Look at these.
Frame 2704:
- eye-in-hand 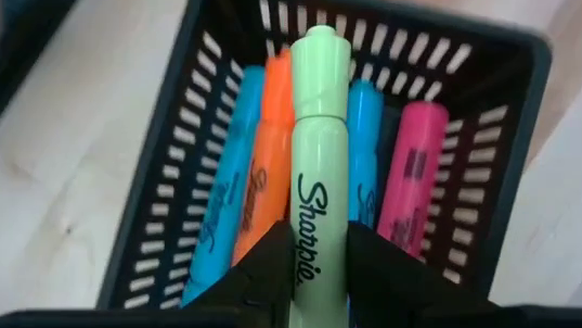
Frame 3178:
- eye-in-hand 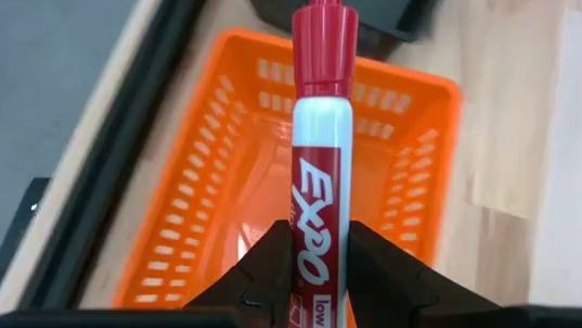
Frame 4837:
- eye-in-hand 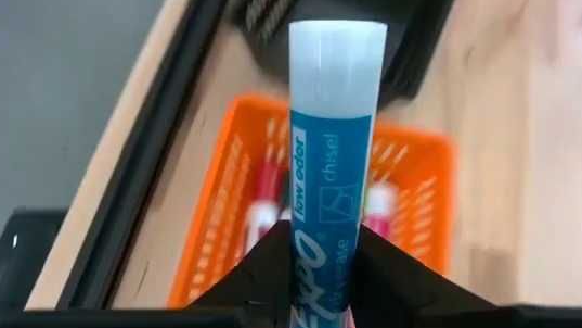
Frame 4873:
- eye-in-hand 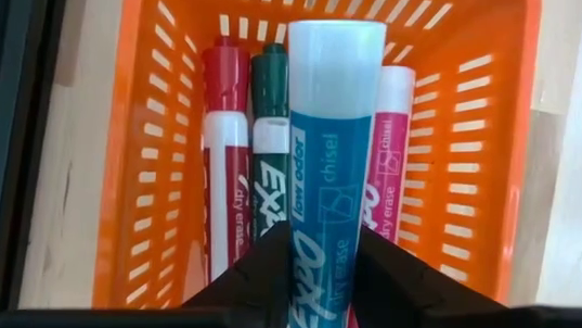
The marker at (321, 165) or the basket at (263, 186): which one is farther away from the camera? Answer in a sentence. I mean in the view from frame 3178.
The basket is the farther one.

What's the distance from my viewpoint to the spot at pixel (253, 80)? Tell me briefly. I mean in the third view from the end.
Maybe 18.4 centimeters.

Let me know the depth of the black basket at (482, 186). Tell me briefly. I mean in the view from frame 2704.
About 10.7 centimeters.

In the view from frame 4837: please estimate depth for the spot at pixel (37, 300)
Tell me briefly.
About 18.3 centimeters.

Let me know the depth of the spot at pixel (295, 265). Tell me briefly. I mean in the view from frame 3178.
Depth: 9.3 centimeters.

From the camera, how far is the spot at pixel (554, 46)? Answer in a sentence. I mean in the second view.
Its depth is about 22.5 centimeters.

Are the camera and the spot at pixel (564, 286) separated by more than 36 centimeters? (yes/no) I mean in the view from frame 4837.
no

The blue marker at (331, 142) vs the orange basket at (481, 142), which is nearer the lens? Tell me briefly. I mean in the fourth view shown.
The blue marker, it seems.

